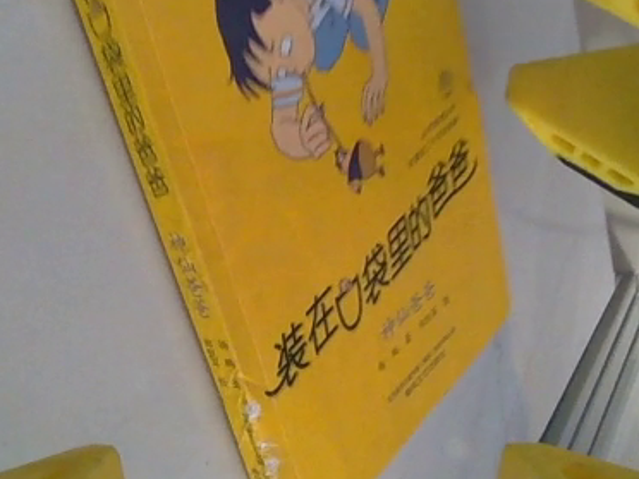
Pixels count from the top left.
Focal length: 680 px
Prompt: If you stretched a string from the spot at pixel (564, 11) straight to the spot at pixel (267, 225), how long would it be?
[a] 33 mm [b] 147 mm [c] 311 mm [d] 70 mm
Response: [c]

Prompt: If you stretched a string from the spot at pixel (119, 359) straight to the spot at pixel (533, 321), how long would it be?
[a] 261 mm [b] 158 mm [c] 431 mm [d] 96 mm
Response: [a]

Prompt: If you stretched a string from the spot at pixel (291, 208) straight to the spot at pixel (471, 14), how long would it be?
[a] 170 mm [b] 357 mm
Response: [a]

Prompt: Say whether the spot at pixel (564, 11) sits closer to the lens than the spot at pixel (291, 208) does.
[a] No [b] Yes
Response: [a]

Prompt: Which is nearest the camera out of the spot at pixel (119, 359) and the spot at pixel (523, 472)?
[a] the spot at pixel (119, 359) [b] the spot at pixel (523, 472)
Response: [b]

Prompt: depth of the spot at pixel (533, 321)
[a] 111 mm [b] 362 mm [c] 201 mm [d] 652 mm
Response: [b]

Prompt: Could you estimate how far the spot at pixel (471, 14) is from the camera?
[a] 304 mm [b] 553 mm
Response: [a]

